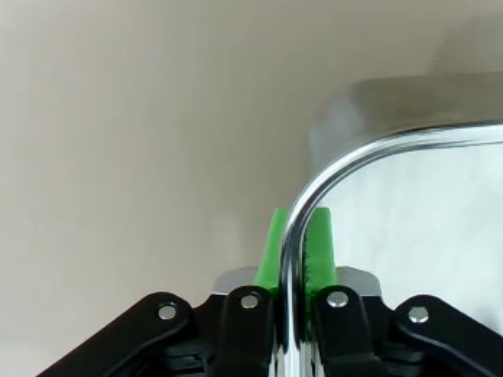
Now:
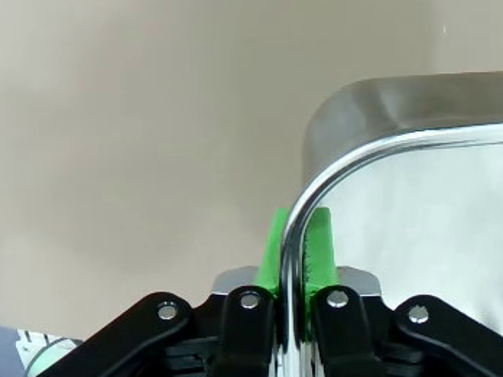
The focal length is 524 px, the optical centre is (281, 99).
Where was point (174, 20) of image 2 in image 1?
[157, 231]
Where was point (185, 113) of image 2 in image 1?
hidden
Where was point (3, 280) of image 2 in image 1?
out of view
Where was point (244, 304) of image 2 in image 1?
on the gripper
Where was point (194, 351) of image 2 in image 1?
on the gripper
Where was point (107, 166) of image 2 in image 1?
out of view
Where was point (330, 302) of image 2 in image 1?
on the gripper
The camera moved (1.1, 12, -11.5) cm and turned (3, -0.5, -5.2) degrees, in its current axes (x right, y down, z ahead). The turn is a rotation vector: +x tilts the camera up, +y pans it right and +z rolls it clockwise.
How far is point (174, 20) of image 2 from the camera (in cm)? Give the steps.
Same point in image 1: (157, 231)
Lens distortion: too large to triangulate
Depth ≈ 34.2 cm
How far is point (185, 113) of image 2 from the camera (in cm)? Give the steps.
Same point in image 1: hidden, so can't triangulate
Depth ≈ 36.1 cm
